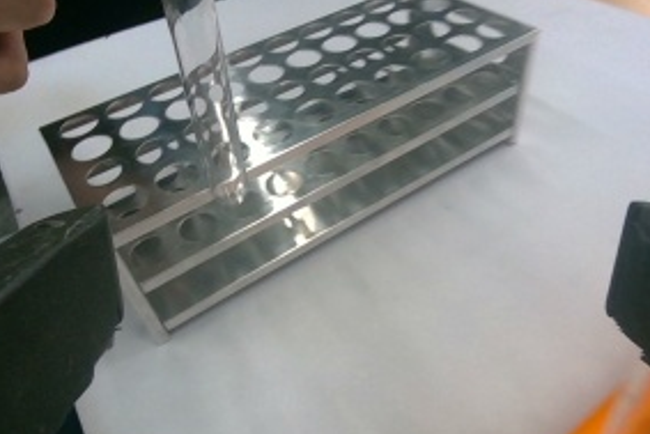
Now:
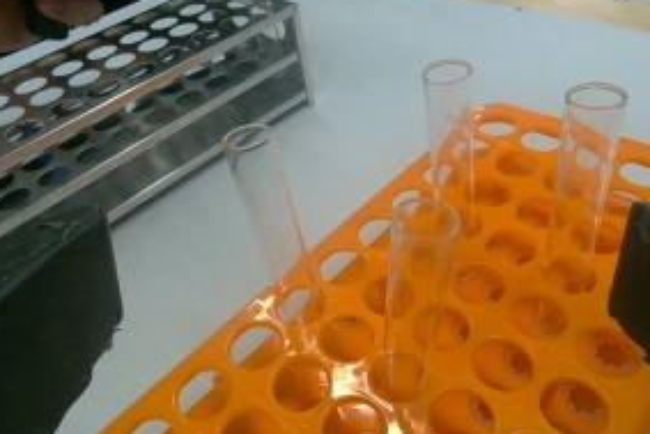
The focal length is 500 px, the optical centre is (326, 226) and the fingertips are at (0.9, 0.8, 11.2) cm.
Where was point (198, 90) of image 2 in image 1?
[407, 119]
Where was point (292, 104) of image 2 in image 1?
[495, 142]
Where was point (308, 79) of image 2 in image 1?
[520, 116]
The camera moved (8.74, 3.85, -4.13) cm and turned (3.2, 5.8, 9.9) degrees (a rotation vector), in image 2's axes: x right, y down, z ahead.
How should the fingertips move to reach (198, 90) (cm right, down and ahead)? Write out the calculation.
In image 1: (407, 119)
Lens distortion: small
Corrected for the turn = (407, 119) rotated by (-3.2, -5.8, -9.9) degrees = (339, 141)
Disparity in x = 339 - 198 = 141 px
Pixels from centre = 339 - 326 = 13 px
Depth = (focal length * move right - pixels from centre * move ahead) / disparity = (500 * 8.74 - 13 * (-4.13)) / 141 = (4370 - (-53.69)) / 141 = 4423.69 / 141 = 31.4 cm
Right of the camera = (x - centre x) * depth / focal length = (198 - 326) * 31.4 / 500 = -8.0 cm
Down from the camera = (y - centre y) * depth / focal length = (90 - 226) * 31.4 / 500 = -8.5 cm
From the fingertips = (right, down, depth) - fingertips = (-8.0, -8.5, 31.4) - (0.9, 0.8, 11.2) = (-8.9, -9.3, 20.2) cm
Between the fingers? no
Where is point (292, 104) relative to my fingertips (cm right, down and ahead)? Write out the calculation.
In image 1: (495, 142)
Lens distortion: small
Corrected for the turn = (495, 142) rotated by (-3.2, -5.8, -9.9) degrees = (425, 150)
Disparity in x = 425 - 292 = 133 px
Pixels from centre = 425 - 326 = 99 px
Depth = (focal length * move right - pixels from centre * move ahead) / disparity = (500 * 8.74 - 99 * (-4.13)) / 133 = (4370 - (-408.87)) / 133 = 4778.87 / 133 = 35.9 cm
Right of the camera = (x - centre x) * depth / focal length = (292 - 326) * 35.9 / 500 = -2.4 cm
Down from the camera = (y - centre y) * depth / focal length = (104 - 226) * 35.9 / 500 = -8.8 cm
From the fingertips = (right, down, depth) - fingertips = (-2.4, -8.8, 35.9) - (0.9, 0.8, 11.2) = (-3.3, -9.6, 24.7) cm
Between the fingers? no
